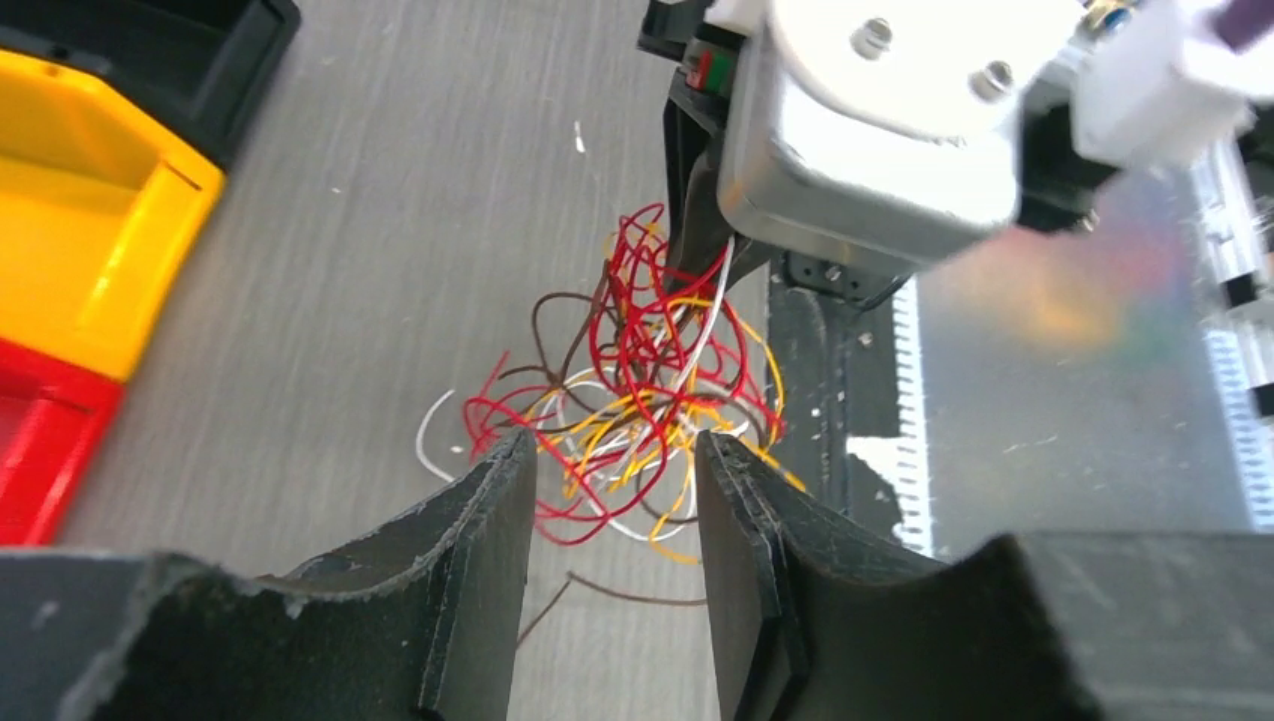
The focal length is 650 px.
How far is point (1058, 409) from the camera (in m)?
0.52
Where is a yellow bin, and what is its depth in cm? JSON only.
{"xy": [108, 187], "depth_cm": 34.7}
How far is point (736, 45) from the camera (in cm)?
14.2
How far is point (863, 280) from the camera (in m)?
0.49
